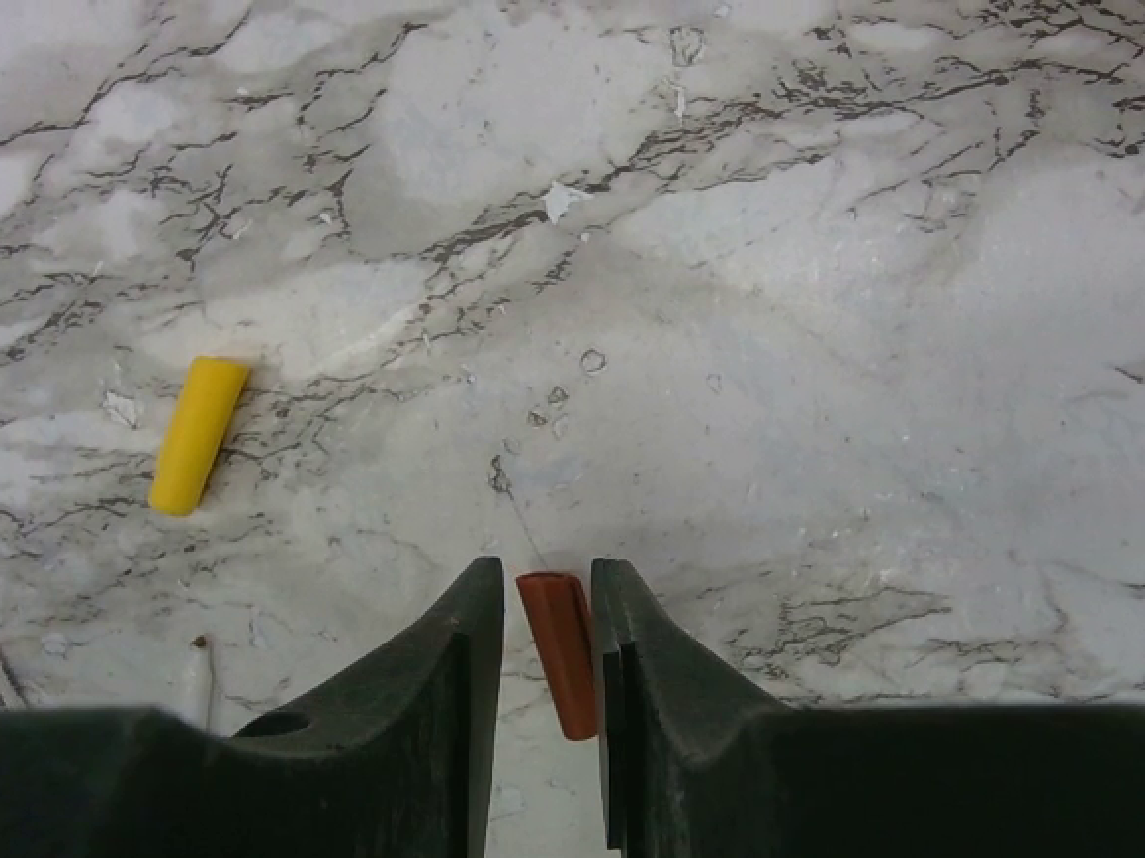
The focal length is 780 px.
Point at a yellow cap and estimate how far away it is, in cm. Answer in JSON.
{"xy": [216, 380], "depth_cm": 18.4}
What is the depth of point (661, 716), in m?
0.075
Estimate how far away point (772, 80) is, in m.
0.170
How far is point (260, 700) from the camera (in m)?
0.205
